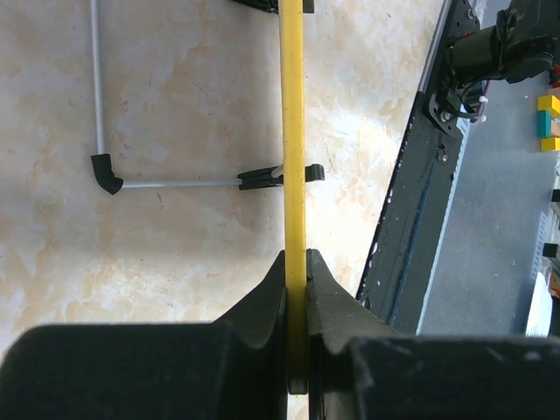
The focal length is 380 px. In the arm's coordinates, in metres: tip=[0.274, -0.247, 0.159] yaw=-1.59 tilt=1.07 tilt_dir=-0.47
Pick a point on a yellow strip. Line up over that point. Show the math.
Yellow strip: at (291, 82)
Going straight down, the gripper lands at: (167, 242)
Gap right in the picture: about -0.033 m, after correcting for the viewing angle (in raw pixels, the point is right of the landing spot)
Gap up in the picture: about 0.051 m
Picture right, in the arm's axes = (cos(yaw), sin(yaw)) = (cos(-1.59), sin(-1.59)) = (-0.019, -1.000)
Picture up, in the arm's axes = (-sin(yaw), cos(yaw)) = (1.000, -0.019)
Move = gap right * picture right + gap up * picture up = -0.033 * (-0.019, -1.000) + 0.051 * (1.000, -0.019) = (0.052, 0.032) m
Target = tip + move = (0.274, -0.247) + (0.052, 0.032) = (0.326, -0.215) m
Length of the move = sqrt(0.052^2 + 0.032^2) = 0.061 m
Lined up to begin with (within 0.02 m)? 0.061 >= 0.02, so no
